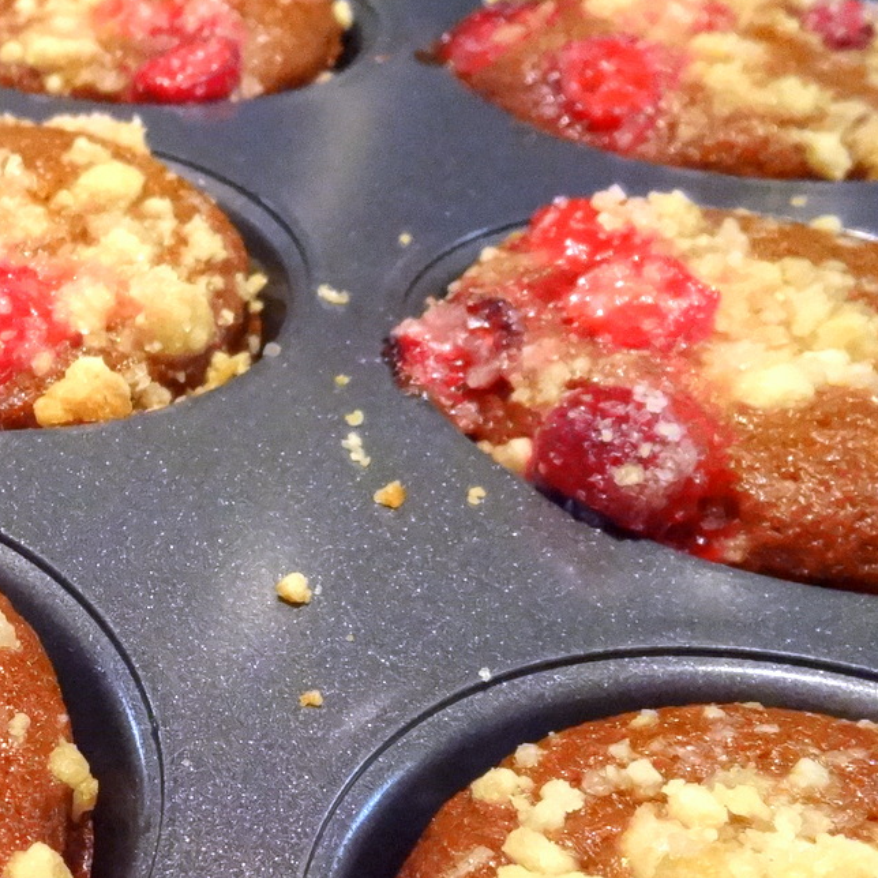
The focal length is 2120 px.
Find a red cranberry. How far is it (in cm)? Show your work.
Position in the image: (633, 457)
Edges: (540, 426), (727, 490)
Span in the image = sqrt((727 - 540)^2 + (490 - 426)^2) = 198 px
Real span: about 1.9 cm
Depth = focal length * real span / span in the image = 2120 * 1.9 / 198 = 20.3 cm
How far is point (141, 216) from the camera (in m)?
0.231
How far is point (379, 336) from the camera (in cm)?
22.6
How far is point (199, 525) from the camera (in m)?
0.201
